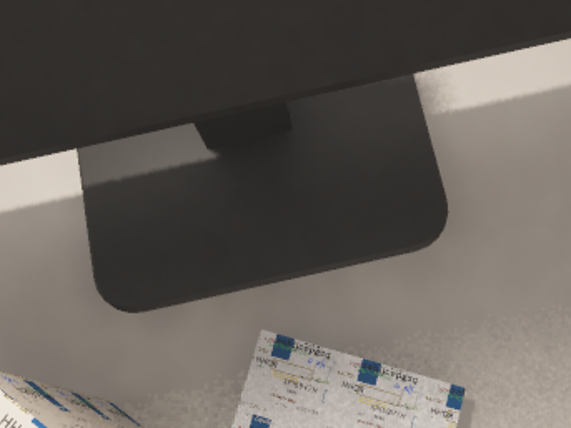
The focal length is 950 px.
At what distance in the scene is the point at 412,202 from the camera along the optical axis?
576 mm

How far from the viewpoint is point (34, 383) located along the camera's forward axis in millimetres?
440

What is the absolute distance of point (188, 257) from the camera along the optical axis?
58.1 centimetres

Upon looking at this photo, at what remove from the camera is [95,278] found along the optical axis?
58.4 centimetres

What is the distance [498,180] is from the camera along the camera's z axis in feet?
1.916

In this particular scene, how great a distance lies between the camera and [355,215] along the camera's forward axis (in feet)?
1.893

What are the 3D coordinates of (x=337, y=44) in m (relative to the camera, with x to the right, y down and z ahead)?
(0.026, -0.084, 0.465)

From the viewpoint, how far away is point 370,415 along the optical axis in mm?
537

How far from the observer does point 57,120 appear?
487 millimetres

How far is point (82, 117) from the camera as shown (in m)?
0.489
